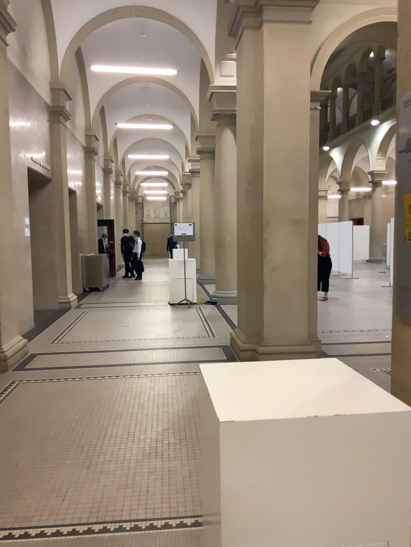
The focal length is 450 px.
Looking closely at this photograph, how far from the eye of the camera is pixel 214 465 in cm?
160

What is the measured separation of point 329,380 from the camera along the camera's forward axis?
1.65 m

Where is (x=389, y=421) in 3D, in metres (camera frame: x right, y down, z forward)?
(0.56, 0.46, 1.37)

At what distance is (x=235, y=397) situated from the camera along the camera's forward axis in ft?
4.90

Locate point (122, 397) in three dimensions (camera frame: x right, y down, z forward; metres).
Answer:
(-0.77, 1.21, 4.22)

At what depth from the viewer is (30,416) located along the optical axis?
150 inches

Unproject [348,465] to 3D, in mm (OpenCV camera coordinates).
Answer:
(434, 598, 1368)

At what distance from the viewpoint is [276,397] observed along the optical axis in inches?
58.5

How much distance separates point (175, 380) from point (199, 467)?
3.04 metres

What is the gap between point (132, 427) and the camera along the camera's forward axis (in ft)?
11.7

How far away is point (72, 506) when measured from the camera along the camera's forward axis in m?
2.56

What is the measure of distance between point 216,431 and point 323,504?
39 cm

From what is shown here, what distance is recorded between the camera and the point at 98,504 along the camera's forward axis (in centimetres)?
258

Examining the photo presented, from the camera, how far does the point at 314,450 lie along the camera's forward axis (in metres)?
1.35
